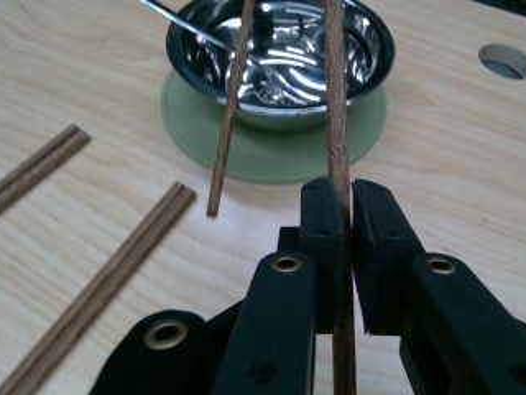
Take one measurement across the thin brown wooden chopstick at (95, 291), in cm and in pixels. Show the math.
True span ≈ 1.3 cm
Opposite edges: (87, 285), (107, 302)
Span in the image = sqrt((107 - 87)^2 + (302 - 285)^2) = 26 px
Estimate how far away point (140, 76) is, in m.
0.265
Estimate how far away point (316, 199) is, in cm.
9.4
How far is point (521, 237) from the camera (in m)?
0.213
